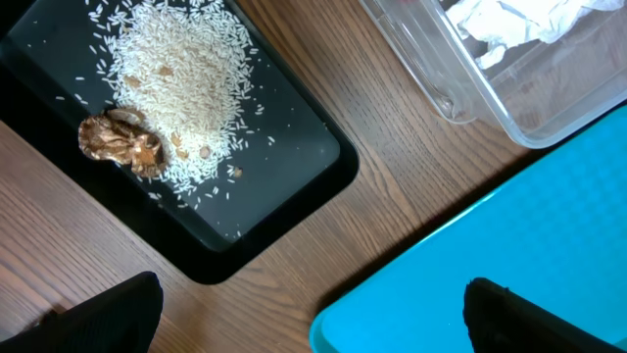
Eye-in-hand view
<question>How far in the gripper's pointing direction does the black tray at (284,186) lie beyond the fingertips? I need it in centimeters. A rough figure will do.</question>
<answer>Something like 19 cm.</answer>
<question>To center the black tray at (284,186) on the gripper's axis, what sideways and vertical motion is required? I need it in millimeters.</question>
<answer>The in-plane displacement from the gripper axis to the black tray at (284,186) amounts to 29 mm to the left and 67 mm down.</answer>
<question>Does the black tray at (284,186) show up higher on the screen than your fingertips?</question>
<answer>Yes.</answer>
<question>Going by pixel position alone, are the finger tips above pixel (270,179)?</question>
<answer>No.</answer>
